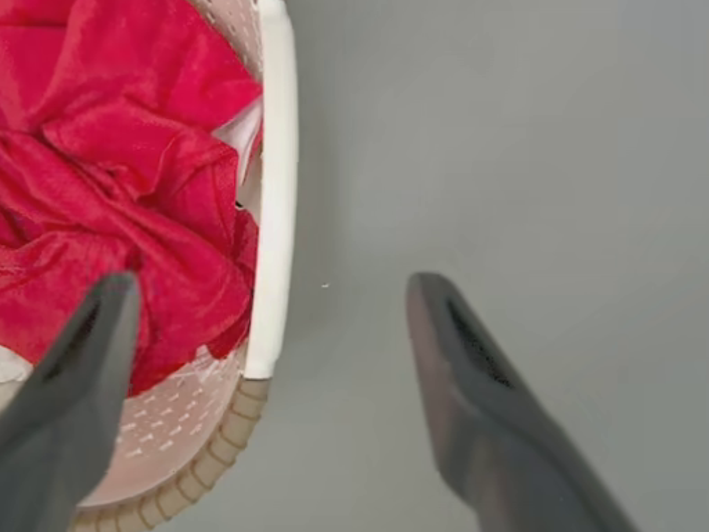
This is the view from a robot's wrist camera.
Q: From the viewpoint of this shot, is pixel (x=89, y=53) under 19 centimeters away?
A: No
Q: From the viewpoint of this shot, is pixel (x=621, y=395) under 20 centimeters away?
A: No
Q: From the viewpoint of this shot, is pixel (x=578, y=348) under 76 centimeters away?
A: Yes
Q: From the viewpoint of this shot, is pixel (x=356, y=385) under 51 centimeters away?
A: Yes
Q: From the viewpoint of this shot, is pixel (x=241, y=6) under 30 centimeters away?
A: Yes
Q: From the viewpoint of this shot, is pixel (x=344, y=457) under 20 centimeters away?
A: No
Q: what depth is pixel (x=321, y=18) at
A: 36.2 centimeters
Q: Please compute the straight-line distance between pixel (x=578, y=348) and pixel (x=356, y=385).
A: 11.6 centimeters
